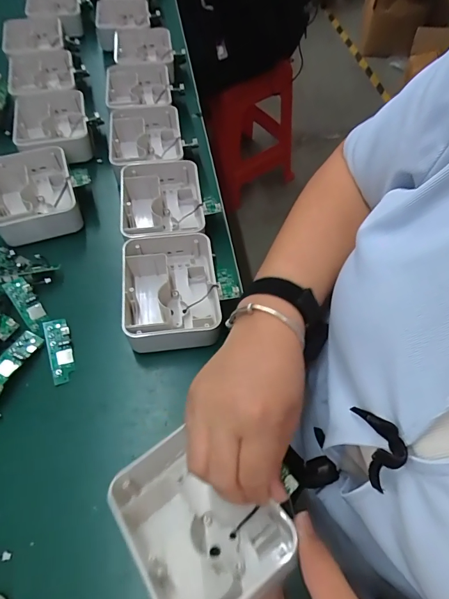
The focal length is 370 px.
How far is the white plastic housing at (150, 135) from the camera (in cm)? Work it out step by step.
Edge pixels: (109, 135), (180, 135)
Physical size ≈ 10.7 cm
Apparent size = 180 - 109 = 71 px
Distance = focal length · physical size / apparent size = 370 · 10.7 / 71 = 55.8 cm
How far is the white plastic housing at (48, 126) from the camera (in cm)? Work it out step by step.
Edge pixels: (13, 128), (88, 128)
Physical size ≈ 11.3 cm
Apparent size = 88 - 13 = 75 px
Distance = focal length · physical size / apparent size = 370 · 11.3 / 75 = 55.7 cm
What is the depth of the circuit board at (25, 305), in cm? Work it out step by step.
Edge pixels: (7, 281), (41, 333)
Physical size ≈ 6.9 cm
Apparent size = √((41 - 7)² + (333 - 281)²) = 62 px
Distance = focal length · physical size / apparent size = 370 · 6.9 / 62 = 41.2 cm
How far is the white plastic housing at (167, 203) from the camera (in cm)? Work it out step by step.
Edge pixels: (120, 198), (201, 199)
Physical size ≈ 10.7 cm
Apparent size = √((201 - 120)² + (199 - 198)²) = 81 px
Distance = focal length · physical size / apparent size = 370 · 10.7 / 81 = 48.9 cm
